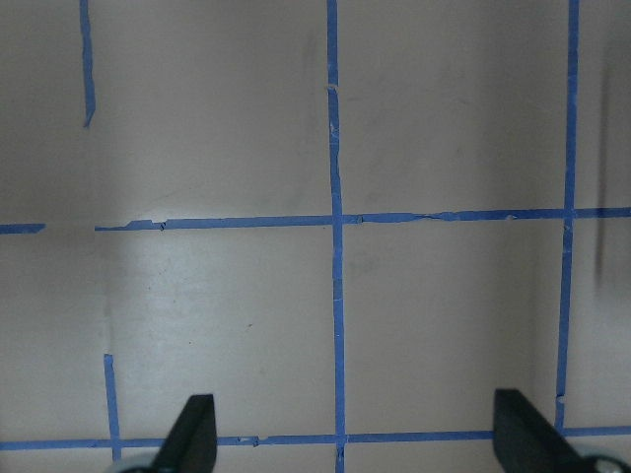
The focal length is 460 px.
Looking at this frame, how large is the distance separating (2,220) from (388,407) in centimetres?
45.0

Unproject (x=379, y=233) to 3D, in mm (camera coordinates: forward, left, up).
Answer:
(469, -59, 0)

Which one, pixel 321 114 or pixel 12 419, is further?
pixel 12 419

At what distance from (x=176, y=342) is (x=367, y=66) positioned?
345mm

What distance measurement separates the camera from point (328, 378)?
0.487m

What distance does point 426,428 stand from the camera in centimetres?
49.4

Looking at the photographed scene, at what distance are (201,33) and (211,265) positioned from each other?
23.2 centimetres

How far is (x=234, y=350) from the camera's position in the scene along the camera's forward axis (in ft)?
1.587

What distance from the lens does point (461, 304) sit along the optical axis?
478 millimetres

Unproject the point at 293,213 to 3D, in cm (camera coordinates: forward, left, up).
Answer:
(46.7, 2.9, 2.1)

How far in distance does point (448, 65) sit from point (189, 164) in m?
0.276

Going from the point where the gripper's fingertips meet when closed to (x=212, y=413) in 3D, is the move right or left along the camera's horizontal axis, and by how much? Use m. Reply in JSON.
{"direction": "left", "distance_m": 0.045}

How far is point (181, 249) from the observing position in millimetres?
471

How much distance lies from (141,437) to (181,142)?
1.052ft

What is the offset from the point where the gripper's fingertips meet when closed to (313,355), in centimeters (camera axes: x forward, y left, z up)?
(32.5, 2.0, -7.0)

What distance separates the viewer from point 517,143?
0.458 metres

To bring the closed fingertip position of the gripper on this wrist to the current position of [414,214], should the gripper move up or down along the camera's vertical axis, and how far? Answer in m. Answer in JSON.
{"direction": "up", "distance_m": 0.080}

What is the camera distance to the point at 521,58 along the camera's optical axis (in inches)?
17.66

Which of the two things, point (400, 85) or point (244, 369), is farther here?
point (244, 369)

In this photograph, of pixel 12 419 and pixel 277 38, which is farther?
pixel 12 419

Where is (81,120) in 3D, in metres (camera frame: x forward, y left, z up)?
(0.455, 0.241, 0.113)

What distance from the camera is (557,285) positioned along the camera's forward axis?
47.5 centimetres

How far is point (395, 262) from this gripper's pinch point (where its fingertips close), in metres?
0.321

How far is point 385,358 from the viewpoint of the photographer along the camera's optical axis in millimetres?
485

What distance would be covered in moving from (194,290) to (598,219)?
42.4cm
